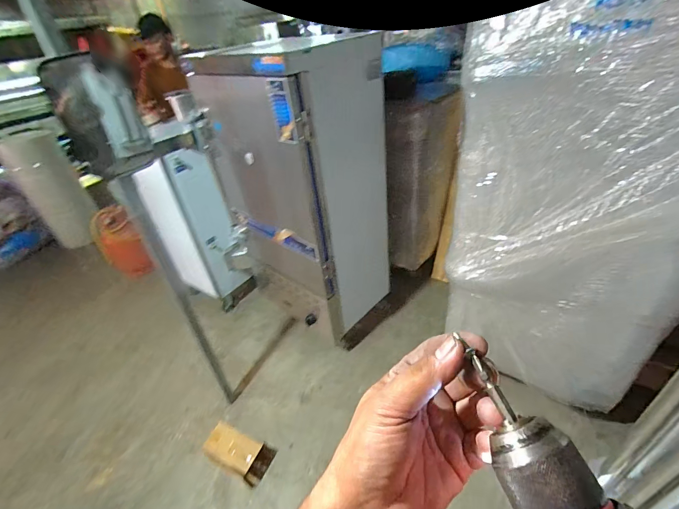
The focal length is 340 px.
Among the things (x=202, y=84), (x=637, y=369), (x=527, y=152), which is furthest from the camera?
(x=202, y=84)

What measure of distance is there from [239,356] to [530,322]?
144.2 cm

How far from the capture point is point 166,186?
5.920 ft

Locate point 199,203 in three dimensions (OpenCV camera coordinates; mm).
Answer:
(-804, -293, 1939)

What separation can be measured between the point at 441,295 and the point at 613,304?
0.956 meters

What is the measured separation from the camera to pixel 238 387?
5.757 feet

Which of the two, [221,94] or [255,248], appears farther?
[255,248]

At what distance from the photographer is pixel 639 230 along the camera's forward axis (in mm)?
952

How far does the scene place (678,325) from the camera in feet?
3.562

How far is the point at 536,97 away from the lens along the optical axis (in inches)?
34.56

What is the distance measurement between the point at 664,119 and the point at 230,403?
1931mm

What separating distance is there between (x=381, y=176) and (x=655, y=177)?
1.011m

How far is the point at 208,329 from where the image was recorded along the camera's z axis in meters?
2.114

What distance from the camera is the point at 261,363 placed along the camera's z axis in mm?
1849

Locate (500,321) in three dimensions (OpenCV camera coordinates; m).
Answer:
(0.678, 0.284, 1.422)

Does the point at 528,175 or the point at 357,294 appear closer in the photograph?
the point at 528,175

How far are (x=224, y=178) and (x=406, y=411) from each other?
5.905ft

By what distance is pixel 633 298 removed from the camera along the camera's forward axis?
1136 mm

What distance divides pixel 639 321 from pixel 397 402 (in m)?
1.388

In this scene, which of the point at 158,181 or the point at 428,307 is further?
the point at 428,307

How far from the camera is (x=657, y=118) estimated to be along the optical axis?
0.786m

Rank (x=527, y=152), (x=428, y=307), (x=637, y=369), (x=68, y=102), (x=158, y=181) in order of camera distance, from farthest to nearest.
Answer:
1. (x=428, y=307)
2. (x=158, y=181)
3. (x=637, y=369)
4. (x=68, y=102)
5. (x=527, y=152)

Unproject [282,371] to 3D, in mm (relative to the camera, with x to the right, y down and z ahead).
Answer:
(-304, 629, 1815)
